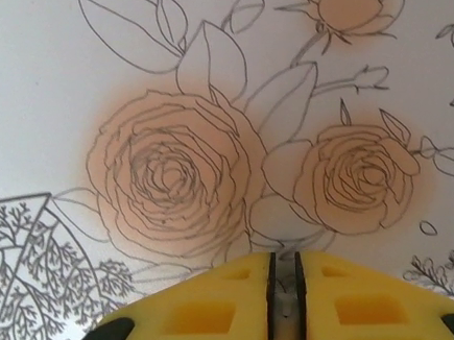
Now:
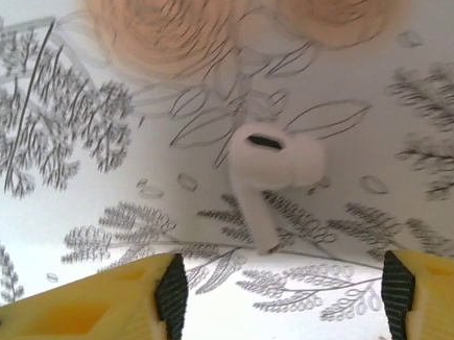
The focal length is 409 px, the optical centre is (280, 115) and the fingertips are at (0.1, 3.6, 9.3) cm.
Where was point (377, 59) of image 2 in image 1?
[393, 247]
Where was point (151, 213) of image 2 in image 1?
out of view
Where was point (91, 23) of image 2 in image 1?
[91, 199]
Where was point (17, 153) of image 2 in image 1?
out of view
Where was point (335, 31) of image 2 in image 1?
[352, 218]
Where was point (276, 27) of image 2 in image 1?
[290, 212]
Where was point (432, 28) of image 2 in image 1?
[450, 218]
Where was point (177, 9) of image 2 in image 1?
[187, 191]
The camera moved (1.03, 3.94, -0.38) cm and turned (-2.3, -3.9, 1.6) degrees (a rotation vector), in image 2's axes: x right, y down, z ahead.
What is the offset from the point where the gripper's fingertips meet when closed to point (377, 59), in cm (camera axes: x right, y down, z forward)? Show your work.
Same point in image 1: (393, 247)
Lens distortion: small
Without the rotation = (393, 247) rotated by (2.3, 3.9, -1.6) degrees = (426, 228)
Parallax in y = 228 - 59 = 169 px
Pixels from centre = 228 - 115 = 113 px
Depth = (focal length * move down - pixels from centre * move ahead) / parallax = (409 * 3.94 - 113 * (-0.38)) / 169 = (1611.46 - (-42.94)) / 169 = 1654.4 / 169 = 9.8 cm
Right of the camera = (x - centre x) * depth / focal length = (377 - 280) * 9.8 / 409 = 2.3 cm
Down from the camera = (y - centre y) * depth / focal length = (59 - 115) * 9.8 / 409 = -1.3 cm
From the fingertips = (right, down, depth) - fingertips = (2.3, -1.3, 9.8) - (0.1, 3.6, 9.3) = (2.2, -4.9, 0.5) cm
If I closed now, would that point be between the fingertips? no
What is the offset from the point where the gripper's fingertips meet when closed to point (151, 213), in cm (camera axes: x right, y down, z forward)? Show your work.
Same point in image 1: out of view, so can't triangulate
Estimated depth ≈ 10.8 cm
Right of the camera = (x - centre x) * depth / focal length = (151 - 280) * 10.8 / 409 = -3.4 cm
Down from the camera = (y - centre y) * depth / focal length = (213 - 115) * 10.8 / 409 = 2.6 cm
From the fingertips = (right, down, depth) - fingertips = (-3.4, 2.6, 10.8) - (0.1, 3.6, 9.3) = (-3.5, -1.0, 1.5) cm
If I closed now, would that point be between the fingertips? no
